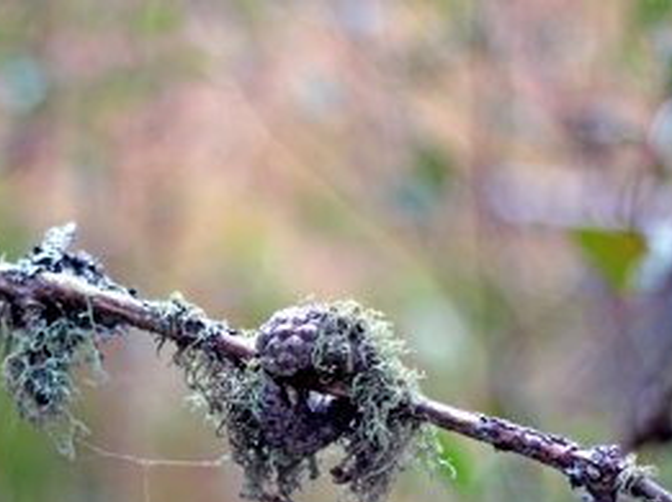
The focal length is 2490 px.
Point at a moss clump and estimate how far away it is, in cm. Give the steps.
Location: (312, 418)
Edge pixels: (178, 359), (433, 446)
Span in the image = √((433 - 178)² + (446 - 359)²) = 269 px
Physical span ≈ 5.9 cm
Distance = focal length · physical span / span in the image = 2490 · 5.9 / 269 = 54.6 cm
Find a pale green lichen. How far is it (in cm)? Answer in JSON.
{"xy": [29, 333], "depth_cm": 56.6}
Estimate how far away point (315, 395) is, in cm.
55.6
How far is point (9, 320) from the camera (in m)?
0.572
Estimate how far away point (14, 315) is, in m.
0.570
